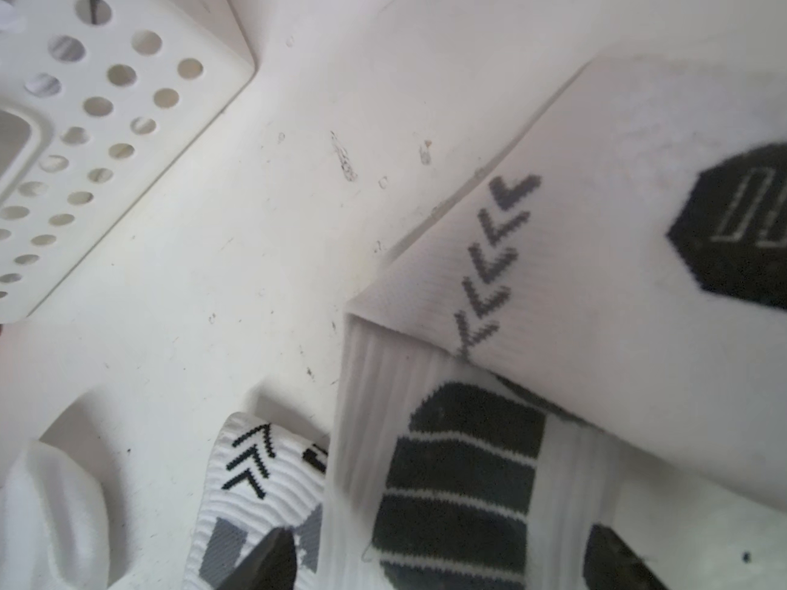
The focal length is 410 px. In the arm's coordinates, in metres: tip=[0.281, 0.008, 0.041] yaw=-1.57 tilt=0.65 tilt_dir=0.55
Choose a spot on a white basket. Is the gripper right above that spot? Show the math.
White basket: pixel (110, 45)
Spot straight below the gripper: (453, 531)
Gap right in the image: about -0.105 m
Gap up in the image: about 0.131 m
Image right, in the arm's axes = (cos(yaw), sin(yaw)) = (cos(-1.57), sin(-1.57)) = (0.001, -1.000)
Image up, in the arm's axes = (-sin(yaw), cos(yaw)) = (1.000, 0.001)
Move = gap right * image right + gap up * image up = -0.105 * (0.001, -1.000) + 0.131 * (1.000, 0.001) = (0.131, 0.105) m
Target = tip + move = (0.281, 0.008) + (0.131, 0.105) = (0.412, 0.113) m
Distance to move = sqrt(0.131^2 + 0.105^2) = 0.168 m
Lined up (within 0.02 m)? 0.168 >= 0.02, so no
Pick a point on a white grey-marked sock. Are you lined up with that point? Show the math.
White grey-marked sock: pixel (267, 469)
Spot straight below the gripper: (453, 531)
Gap right in the image: about -0.072 m
Gap up in the image: about 0.004 m
Image right, in the arm's axes = (cos(yaw), sin(yaw)) = (cos(-1.57), sin(-1.57)) = (0.001, -1.000)
Image up, in the arm's axes = (-sin(yaw), cos(yaw)) = (1.000, 0.001)
Move = gap right * image right + gap up * image up = -0.072 * (0.001, -1.000) + 0.004 * (1.000, 0.001) = (0.004, 0.072) m
Target = tip + move = (0.281, 0.008) + (0.004, 0.072) = (0.285, 0.080) m
Distance to move = sqrt(0.004^2 + 0.072^2) = 0.072 m
Lined up (within 0.02 m)? 0.072 >= 0.02, so no
